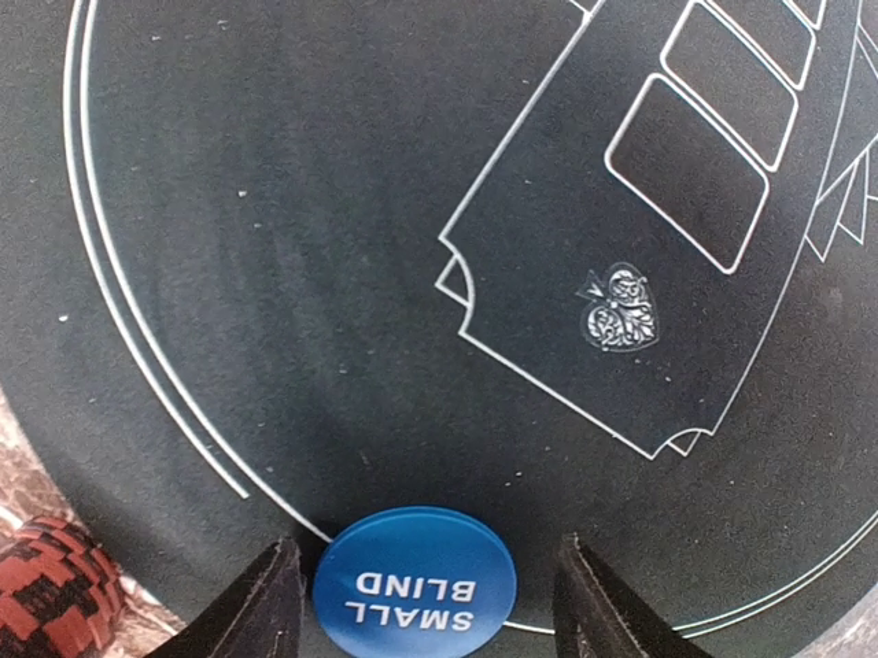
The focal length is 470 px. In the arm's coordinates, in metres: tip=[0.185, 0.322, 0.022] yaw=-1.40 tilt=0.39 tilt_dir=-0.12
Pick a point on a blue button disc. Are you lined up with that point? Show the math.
Blue button disc: pixel (416, 581)
Spot straight below the gripper: (427, 565)
Error right in the picture ≈ -0.003 m
Error up in the picture ≈ -0.005 m
Picture right, in the arm's axes = (cos(yaw), sin(yaw)) = (cos(-1.40), sin(-1.40)) = (0.170, -0.985)
Picture up, in the arm's axes = (-sin(yaw), cos(yaw)) = (0.985, 0.170)
Move = error right × picture right + error up × picture up = -0.003 × (0.170, -0.985) + (-0.005) × (0.985, 0.170) = (-0.005, 0.002) m
New position = tip + move = (0.185, 0.322) + (-0.005, 0.002) = (0.180, 0.324) m
Length of the move = √((-0.005)² + 0.002²) = 0.005 m
Lined up (within 0.02 m)? 0.005 < 0.02, so yes
